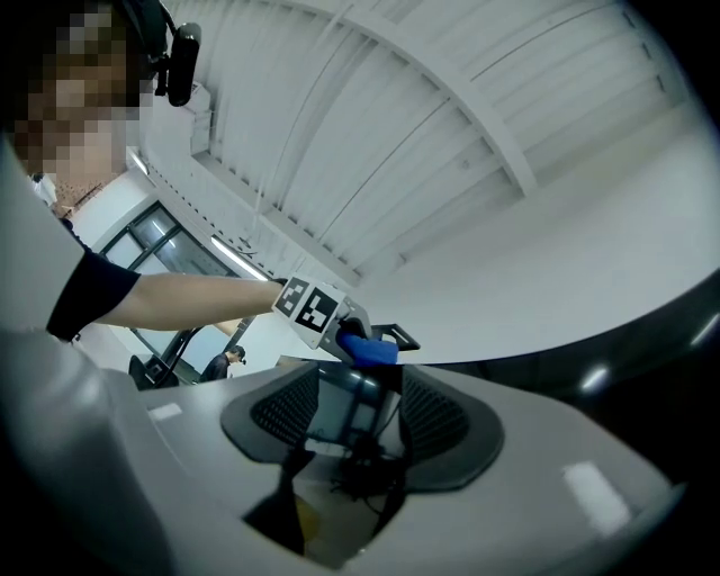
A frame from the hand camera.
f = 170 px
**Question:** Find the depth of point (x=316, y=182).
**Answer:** 51.1 inches

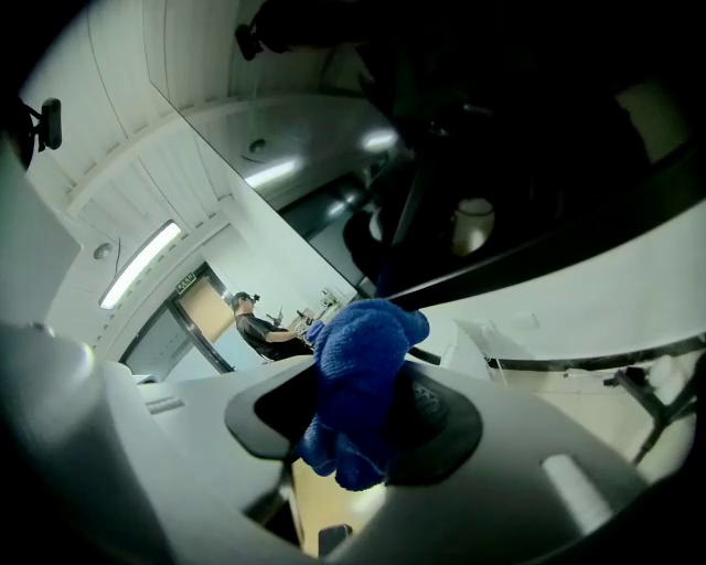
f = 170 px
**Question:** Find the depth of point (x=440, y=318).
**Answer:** 31.8 inches

